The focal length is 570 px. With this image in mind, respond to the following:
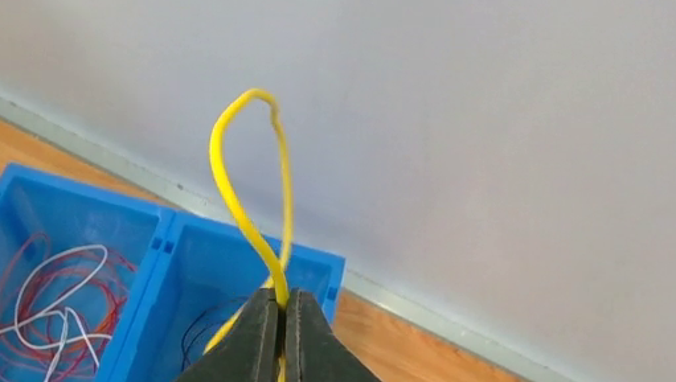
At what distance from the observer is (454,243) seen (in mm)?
523

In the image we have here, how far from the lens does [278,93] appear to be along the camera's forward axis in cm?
46.7

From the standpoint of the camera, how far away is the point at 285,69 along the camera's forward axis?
445 mm

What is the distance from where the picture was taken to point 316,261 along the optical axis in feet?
1.59

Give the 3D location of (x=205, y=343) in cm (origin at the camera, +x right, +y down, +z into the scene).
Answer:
(-12.8, 14.7, 53.1)

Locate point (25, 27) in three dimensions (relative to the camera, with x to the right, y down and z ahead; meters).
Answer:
(-0.298, -0.157, 0.525)

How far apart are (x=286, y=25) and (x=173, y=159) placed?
243 mm

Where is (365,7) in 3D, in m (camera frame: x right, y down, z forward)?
(0.017, -0.118, 0.380)

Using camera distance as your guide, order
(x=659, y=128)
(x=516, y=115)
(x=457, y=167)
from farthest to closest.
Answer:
(x=457, y=167) → (x=516, y=115) → (x=659, y=128)

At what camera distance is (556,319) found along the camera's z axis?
550 mm

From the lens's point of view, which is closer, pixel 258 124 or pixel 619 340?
pixel 258 124

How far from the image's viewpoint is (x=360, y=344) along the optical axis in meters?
0.57

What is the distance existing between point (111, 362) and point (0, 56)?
1.234 ft

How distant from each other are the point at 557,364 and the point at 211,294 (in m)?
0.37

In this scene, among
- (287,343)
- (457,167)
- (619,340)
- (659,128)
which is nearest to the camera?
(287,343)

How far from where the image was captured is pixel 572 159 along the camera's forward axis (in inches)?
16.11

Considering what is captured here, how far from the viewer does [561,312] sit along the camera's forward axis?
0.54 meters

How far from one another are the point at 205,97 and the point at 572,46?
29.5cm

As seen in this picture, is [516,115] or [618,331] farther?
[618,331]

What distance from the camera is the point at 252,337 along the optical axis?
103 mm

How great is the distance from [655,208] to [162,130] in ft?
1.41

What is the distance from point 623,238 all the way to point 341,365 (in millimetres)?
412
